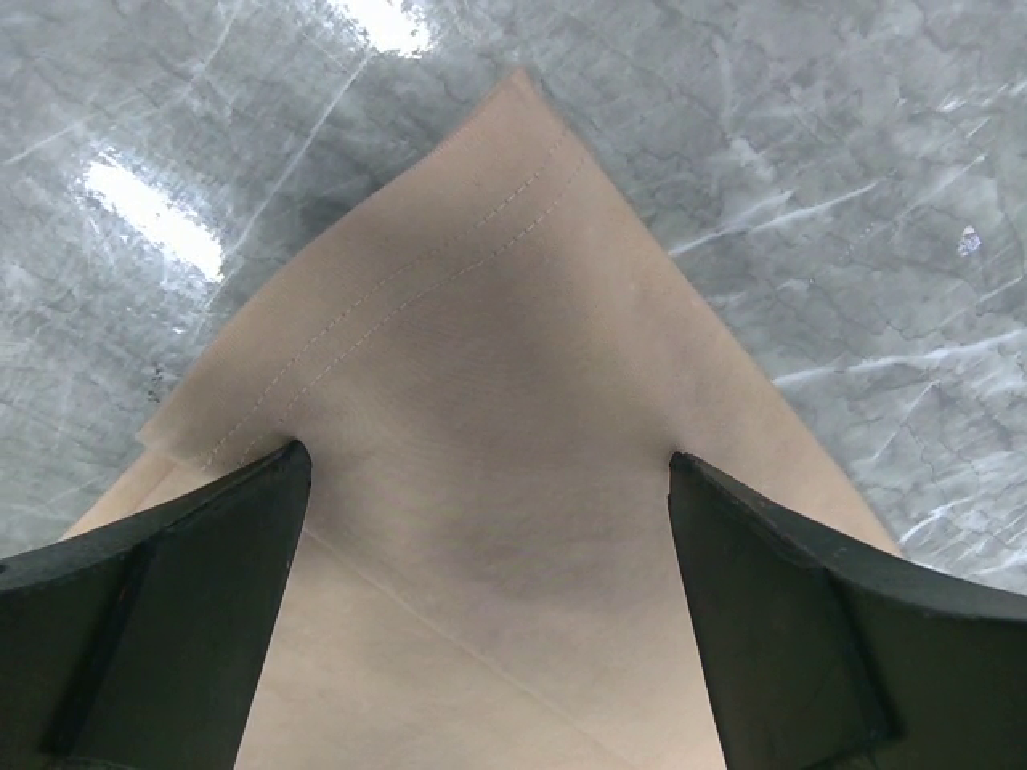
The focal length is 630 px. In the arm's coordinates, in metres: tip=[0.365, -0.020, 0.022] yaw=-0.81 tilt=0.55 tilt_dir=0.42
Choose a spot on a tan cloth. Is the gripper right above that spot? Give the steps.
Tan cloth: pixel (490, 360)
Going straight down, the gripper lands at: (480, 447)
Gap right in the image ≈ 0.002 m
Gap up in the image ≈ 0.023 m
Image right, in the arm's axes = (cos(yaw), sin(yaw)) = (cos(-0.81), sin(-0.81)) = (0.689, -0.724)
Image up, in the arm's axes = (-sin(yaw), cos(yaw)) = (0.724, 0.689)
Move = gap right * image right + gap up * image up = 0.002 * (0.689, -0.724) + 0.023 * (0.724, 0.689) = (0.018, 0.014) m
Goal = tip + move = (0.365, -0.020) + (0.018, 0.014) = (0.383, -0.006) m
Length of the move = sqrt(0.018^2 + 0.014^2) = 0.023 m
Lined up (within 0.02 m)? 0.023 >= 0.02, so no
